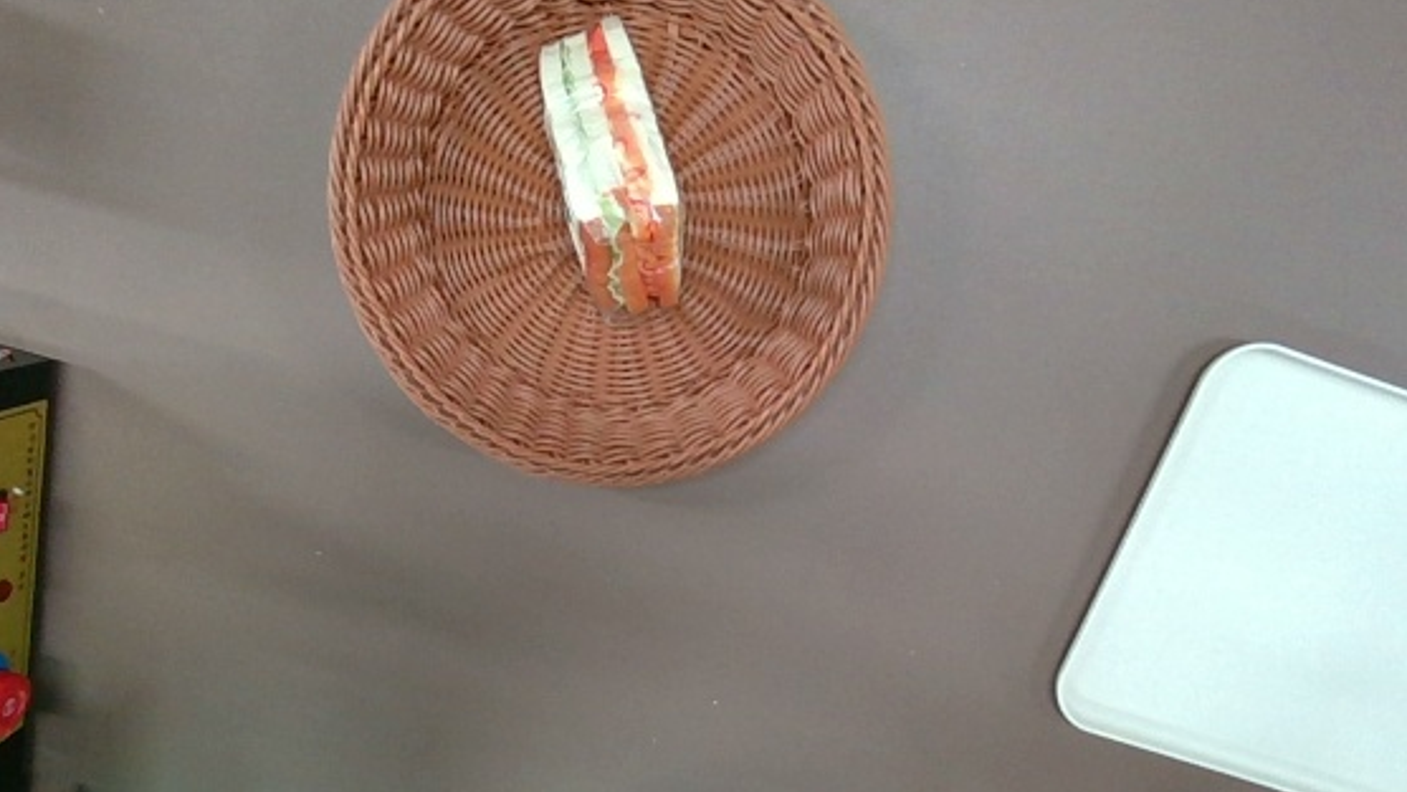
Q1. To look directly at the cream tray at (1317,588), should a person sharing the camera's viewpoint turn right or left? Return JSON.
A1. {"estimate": "right"}

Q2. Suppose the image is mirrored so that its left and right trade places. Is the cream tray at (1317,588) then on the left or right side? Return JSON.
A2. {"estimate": "left"}

